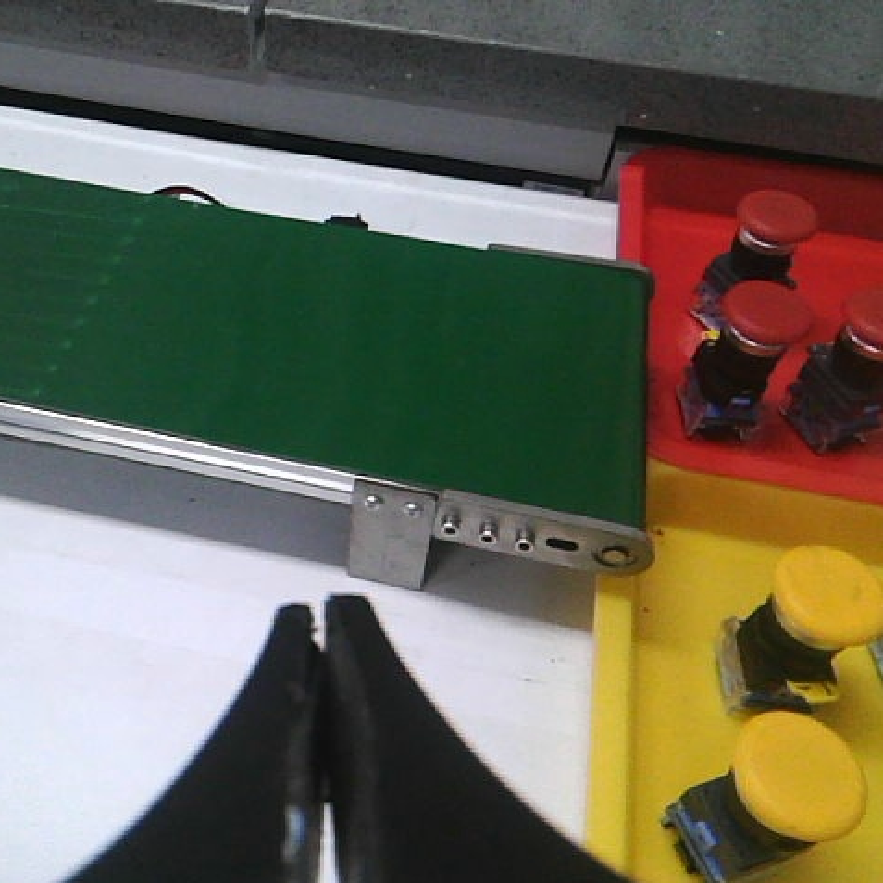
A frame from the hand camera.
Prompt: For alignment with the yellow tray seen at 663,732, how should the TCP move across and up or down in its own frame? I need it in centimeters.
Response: Right by 13.1 centimeters, down by 16.7 centimeters

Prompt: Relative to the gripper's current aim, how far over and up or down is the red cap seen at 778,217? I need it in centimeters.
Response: Right by 21.9 centimeters, up by 0.8 centimeters

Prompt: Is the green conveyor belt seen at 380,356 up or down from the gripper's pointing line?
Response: Down

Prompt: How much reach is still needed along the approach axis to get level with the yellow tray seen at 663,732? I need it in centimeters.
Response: 19.5 centimeters

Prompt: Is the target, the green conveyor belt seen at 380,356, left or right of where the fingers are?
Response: Right

